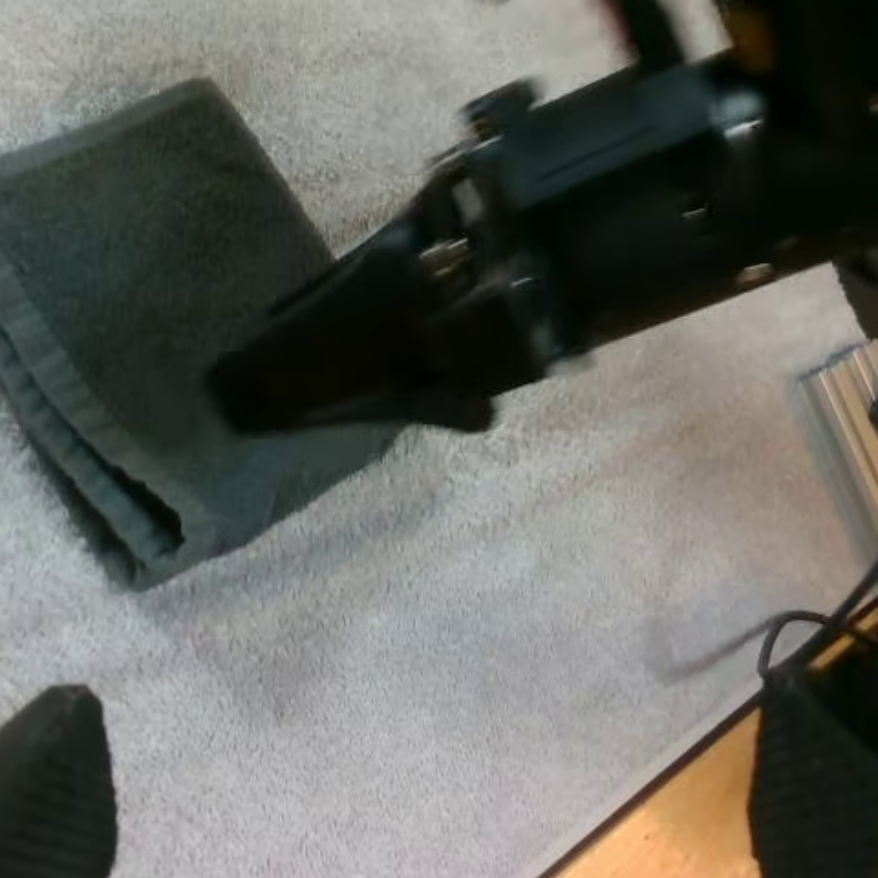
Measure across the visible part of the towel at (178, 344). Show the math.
Physical span ≈ 15.5 cm
Edge pixels: (59, 135), (277, 518)
Apparent span = √((277 - 59)² + (518 - 135)²) = 441 px
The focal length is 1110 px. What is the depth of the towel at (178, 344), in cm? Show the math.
Distance = focal length × physical span / apparent span = 1110 × 15.5 / 441 = 39.0 cm
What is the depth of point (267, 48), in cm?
47.2
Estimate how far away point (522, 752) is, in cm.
44.8
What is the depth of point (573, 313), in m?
0.258
